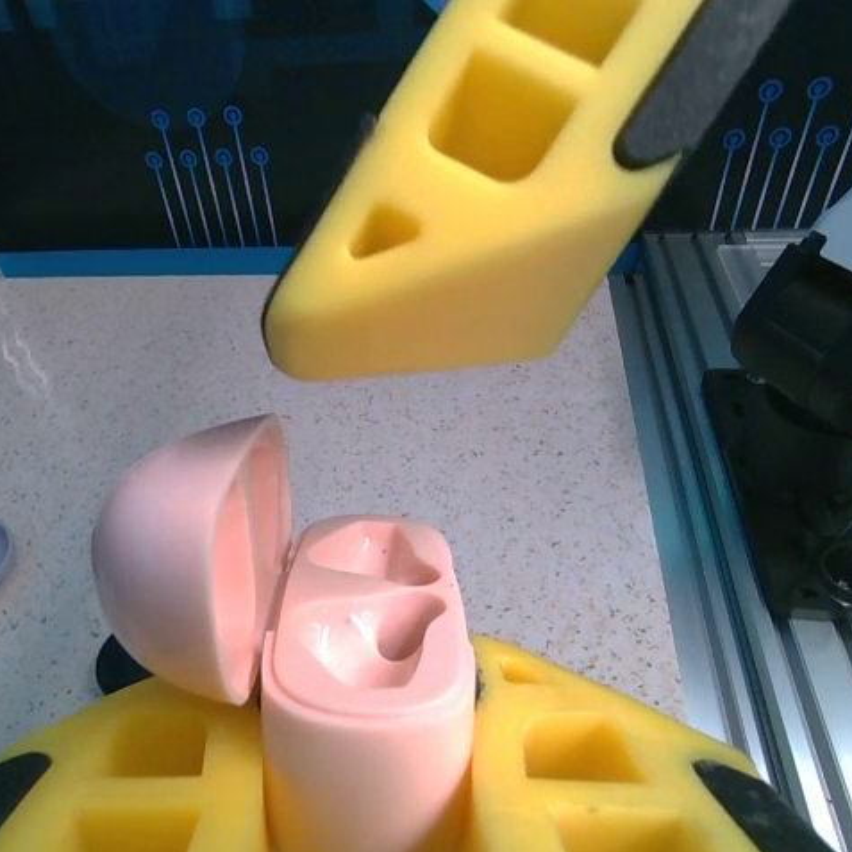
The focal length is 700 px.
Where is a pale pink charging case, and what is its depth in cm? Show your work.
Pixel: (368, 688)
Opposite edges: (172, 445), (459, 824)
Span in the image = sqrt((459 - 172)**2 + (824 - 445)**2) = 475 px
Actual span ~ 4.4 cm
Depth = focal length * actual span / span in the image = 700 * 4.4 / 475 = 6.5 cm
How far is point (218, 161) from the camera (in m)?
0.681
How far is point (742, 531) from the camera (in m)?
0.410
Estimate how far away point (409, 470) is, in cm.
47.0
